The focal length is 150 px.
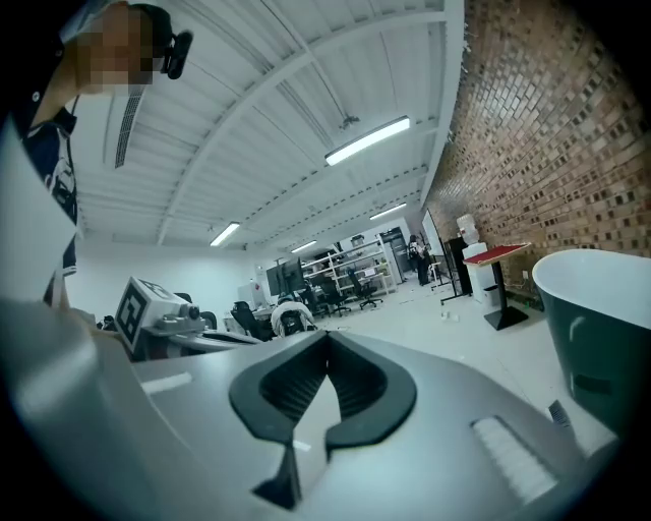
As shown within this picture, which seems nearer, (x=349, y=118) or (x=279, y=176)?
(x=349, y=118)

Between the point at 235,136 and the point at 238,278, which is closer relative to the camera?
the point at 235,136

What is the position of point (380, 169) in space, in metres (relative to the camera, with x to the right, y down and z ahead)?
(1.094, -1.846, 2.924)

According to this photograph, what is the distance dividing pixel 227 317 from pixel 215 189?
293.2 cm

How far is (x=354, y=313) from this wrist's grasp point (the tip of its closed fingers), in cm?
384.3

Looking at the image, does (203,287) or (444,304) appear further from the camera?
(203,287)

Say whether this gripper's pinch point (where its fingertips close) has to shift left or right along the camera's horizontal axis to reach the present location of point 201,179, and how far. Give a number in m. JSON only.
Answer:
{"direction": "left", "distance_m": 1.897}

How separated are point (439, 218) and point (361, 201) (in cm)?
215.7

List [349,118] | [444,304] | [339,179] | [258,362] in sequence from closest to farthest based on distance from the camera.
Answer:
[258,362] < [349,118] < [444,304] < [339,179]

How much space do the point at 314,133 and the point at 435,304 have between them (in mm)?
3363

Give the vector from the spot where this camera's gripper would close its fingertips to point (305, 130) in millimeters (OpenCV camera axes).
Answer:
(-305, -1686, 1552)

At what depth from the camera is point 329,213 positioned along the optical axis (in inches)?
161.59

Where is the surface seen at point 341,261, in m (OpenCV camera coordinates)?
(0.385, 0.166, 4.987)

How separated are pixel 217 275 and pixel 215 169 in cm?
282.3

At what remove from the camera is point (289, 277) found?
3233 millimetres

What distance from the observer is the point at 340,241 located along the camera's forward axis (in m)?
4.972

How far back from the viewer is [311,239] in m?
5.202

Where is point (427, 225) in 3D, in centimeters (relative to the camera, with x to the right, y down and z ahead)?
(204.9, -63.8, 285.1)

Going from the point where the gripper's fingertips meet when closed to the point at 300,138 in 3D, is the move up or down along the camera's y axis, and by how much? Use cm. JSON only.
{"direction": "up", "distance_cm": 164.7}

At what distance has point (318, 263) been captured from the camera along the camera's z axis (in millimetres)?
5119

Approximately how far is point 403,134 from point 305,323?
3.226m

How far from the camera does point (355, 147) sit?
5.416 ft

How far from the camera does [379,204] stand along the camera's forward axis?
460.6cm

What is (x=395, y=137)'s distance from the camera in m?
1.973

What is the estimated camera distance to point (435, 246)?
272.3 centimetres

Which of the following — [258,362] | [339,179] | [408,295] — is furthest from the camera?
[408,295]

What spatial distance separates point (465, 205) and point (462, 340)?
208.9 cm
